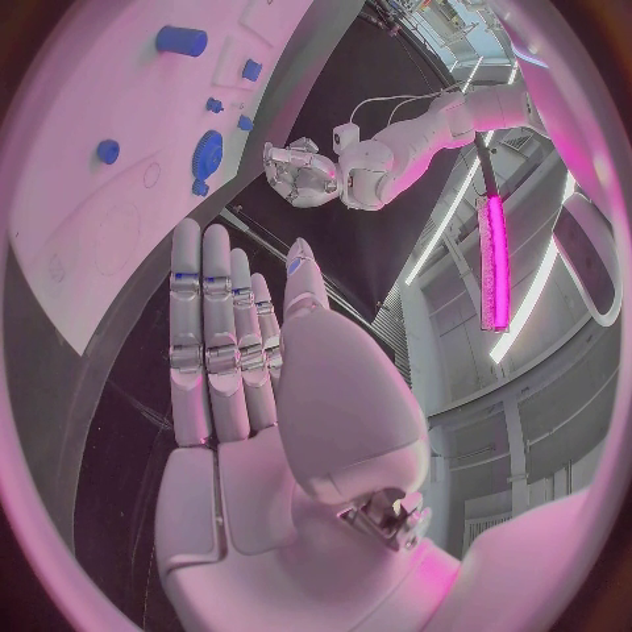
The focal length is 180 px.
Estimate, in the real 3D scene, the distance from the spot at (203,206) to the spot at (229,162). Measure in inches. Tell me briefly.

About 3.6 inches, straight-line.

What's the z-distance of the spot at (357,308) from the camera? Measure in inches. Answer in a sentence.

I'd say 52.1 inches.

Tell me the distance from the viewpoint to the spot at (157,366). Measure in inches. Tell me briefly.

Approximately 22.4 inches.

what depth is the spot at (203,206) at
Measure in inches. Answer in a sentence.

It's 11.3 inches away.

